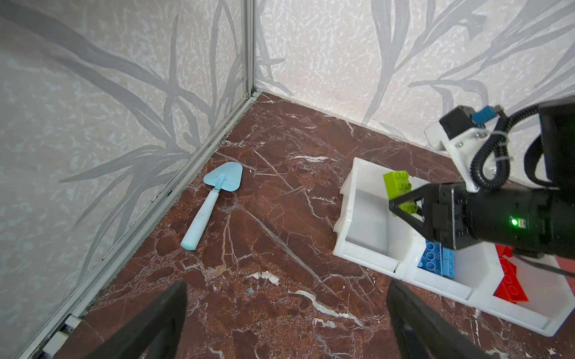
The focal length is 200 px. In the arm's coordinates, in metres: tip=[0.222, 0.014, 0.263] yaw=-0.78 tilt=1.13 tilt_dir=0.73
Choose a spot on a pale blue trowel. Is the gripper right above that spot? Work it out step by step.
Pale blue trowel: pixel (224, 177)
Where the gripper would land: (258, 329)
Offset right in the picture ≈ -0.088 m
Offset up in the picture ≈ 0.232 m
Picture right, in the arm's axes = (cos(yaw), sin(yaw)) = (cos(-0.78), sin(-0.78)) = (0.711, -0.703)
Picture up, in the arm's axes = (-sin(yaw), cos(yaw)) = (0.703, 0.711)
Move = offset right × picture right + offset up × picture up = -0.088 × (0.711, -0.703) + 0.232 × (0.703, 0.711) = (0.101, 0.227) m
New position = tip + move = (0.222, 0.014) + (0.101, 0.227) = (0.323, 0.241) m
Length of the move = √(0.101² + 0.227²) = 0.248 m
Lined up (within 0.02 m)? 0.248 ≥ 0.02, so no
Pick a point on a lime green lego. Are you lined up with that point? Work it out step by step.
Lime green lego: pixel (398, 186)
Where the gripper would land: (258, 329)
Offset right in the picture ≈ 0.194 m
Offset up in the picture ≈ 0.162 m
Picture right, in the arm's axes = (cos(yaw), sin(yaw)) = (cos(-0.78), sin(-0.78)) = (0.711, -0.703)
Picture up, in the arm's axes = (-sin(yaw), cos(yaw)) = (0.703, 0.711)
Move = offset right × picture right + offset up × picture up = 0.194 × (0.711, -0.703) + 0.162 × (0.703, 0.711) = (0.252, -0.021) m
New position = tip + move = (0.222, 0.014) + (0.252, -0.021) = (0.474, -0.007) m
Length of the move = √(0.252² + (-0.021)²) = 0.253 m
Lined up (within 0.02 m)? 0.253 ≥ 0.02, so no
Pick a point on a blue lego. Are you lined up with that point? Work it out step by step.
Blue lego: pixel (448, 261)
Where the gripper would land: (258, 329)
Offset right in the picture ≈ 0.334 m
Offset up in the picture ≈ 0.094 m
Picture right, in the arm's axes = (cos(yaw), sin(yaw)) = (cos(-0.78), sin(-0.78)) = (0.711, -0.703)
Picture up, in the arm's axes = (-sin(yaw), cos(yaw)) = (0.703, 0.711)
Move = offset right × picture right + offset up × picture up = 0.334 × (0.711, -0.703) + 0.094 × (0.703, 0.711) = (0.304, -0.168) m
New position = tip + move = (0.222, 0.014) + (0.304, -0.168) = (0.526, -0.154) m
Length of the move = √(0.304² + (-0.168)²) = 0.347 m
Lined up (within 0.02 m)? 0.347 ≥ 0.02, so no
